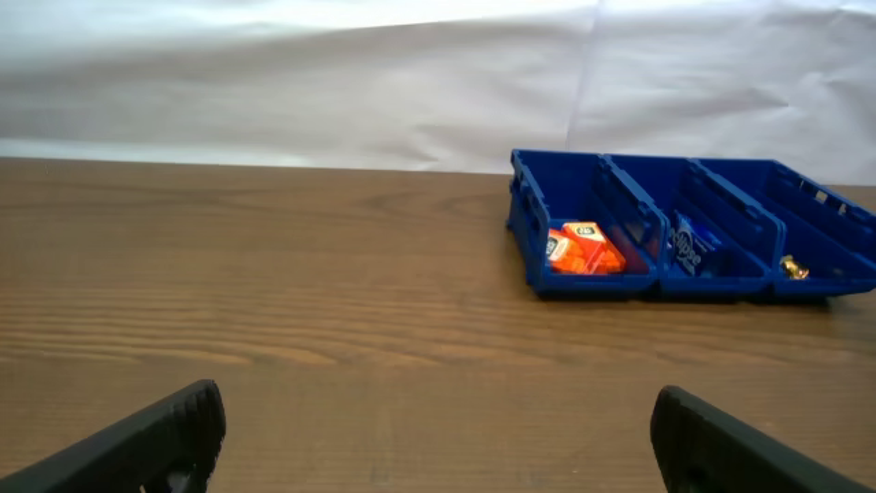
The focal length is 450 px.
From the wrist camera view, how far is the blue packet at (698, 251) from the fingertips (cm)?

Close to 39.2 cm.

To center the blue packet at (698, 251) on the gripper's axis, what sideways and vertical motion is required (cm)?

Move the gripper 22.6 cm to the right and 10.8 cm down.

